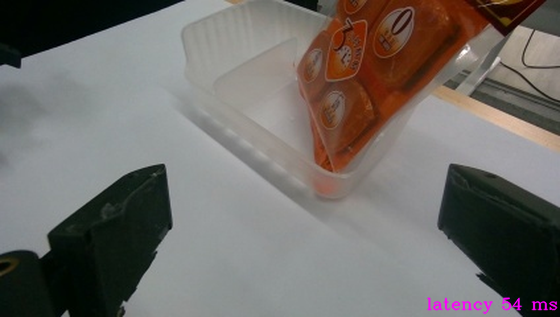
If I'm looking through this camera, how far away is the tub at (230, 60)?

about 36.4 cm

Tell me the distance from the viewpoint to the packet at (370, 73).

about 22.8 cm

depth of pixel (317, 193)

about 27.6 cm

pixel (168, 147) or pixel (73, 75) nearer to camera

pixel (168, 147)

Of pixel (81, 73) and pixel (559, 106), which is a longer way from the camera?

pixel (559, 106)

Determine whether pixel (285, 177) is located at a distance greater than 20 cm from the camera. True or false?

true

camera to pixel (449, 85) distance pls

about 143.6 cm

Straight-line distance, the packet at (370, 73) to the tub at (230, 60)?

about 20.0 cm

